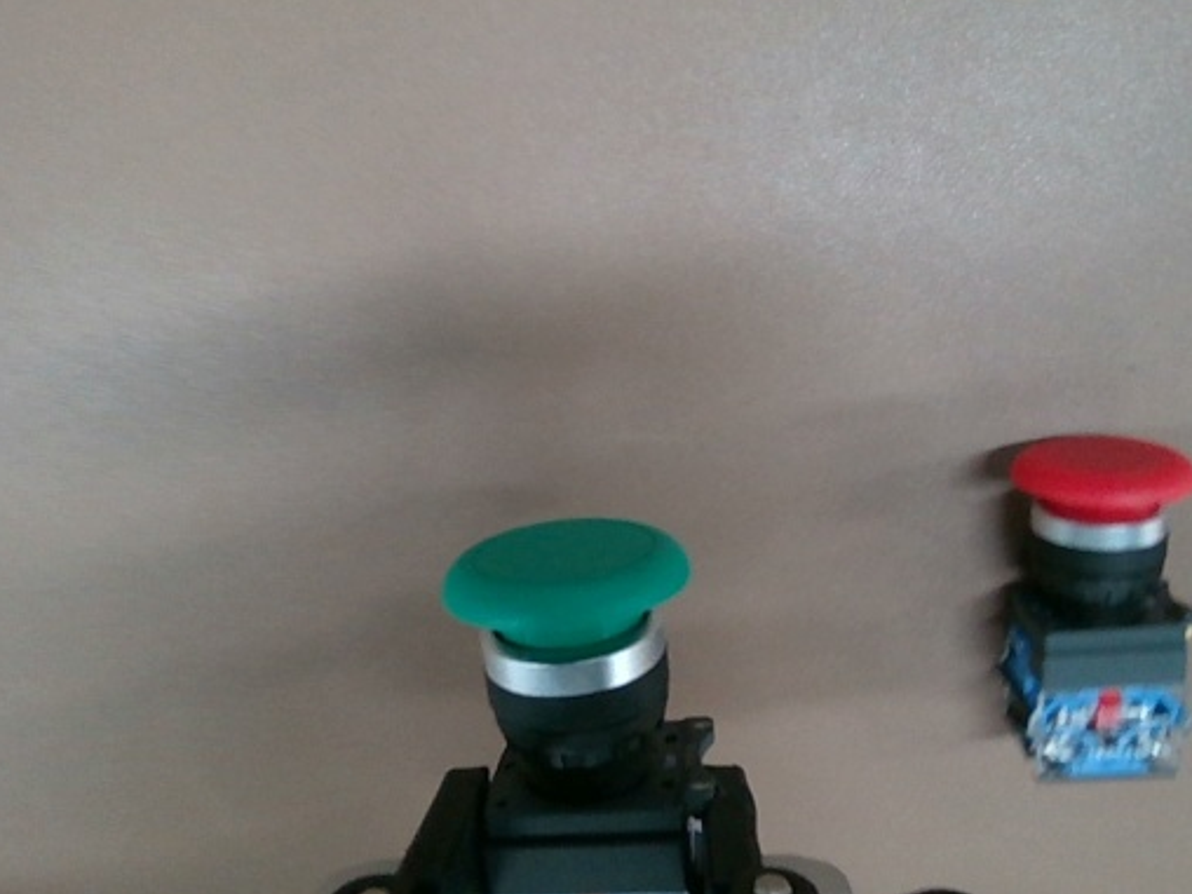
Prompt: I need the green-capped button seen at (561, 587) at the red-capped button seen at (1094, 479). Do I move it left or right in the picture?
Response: Right

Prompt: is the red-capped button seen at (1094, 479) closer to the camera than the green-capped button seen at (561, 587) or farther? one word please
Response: Farther

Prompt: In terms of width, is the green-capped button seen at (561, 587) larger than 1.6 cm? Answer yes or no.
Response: Yes

